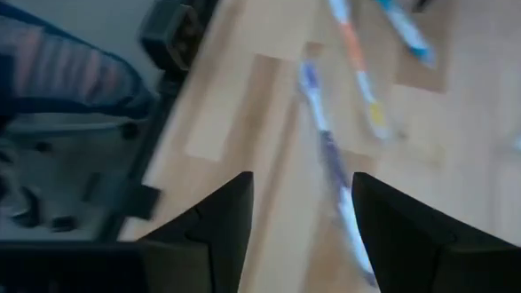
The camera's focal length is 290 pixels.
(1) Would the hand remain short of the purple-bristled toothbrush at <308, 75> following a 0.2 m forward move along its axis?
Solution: no
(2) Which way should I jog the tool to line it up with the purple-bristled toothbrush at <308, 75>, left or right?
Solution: Right, I think.
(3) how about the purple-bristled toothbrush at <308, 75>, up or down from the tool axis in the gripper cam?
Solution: Up, in the camera frame.
